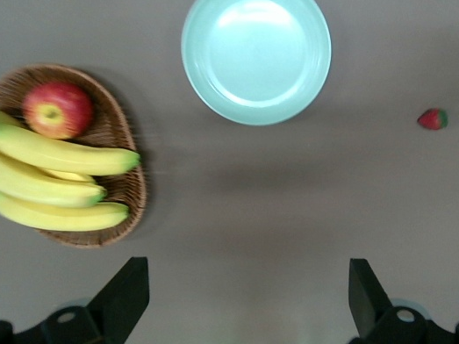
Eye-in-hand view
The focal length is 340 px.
Q: I need the plate at <255, 40> at the wicker basket at <109, 129>. Do I move it left or right in the picture?
A: left
Q: is the small red strawberry at <433, 119> left of your jaws?
A: no
Q: up or down in the image to move the gripper toward the small red strawberry at <433, 119>?
A: up
Q: With this view, which vertical direction should the gripper go to line up with the plate at <255, 40>?
A: up
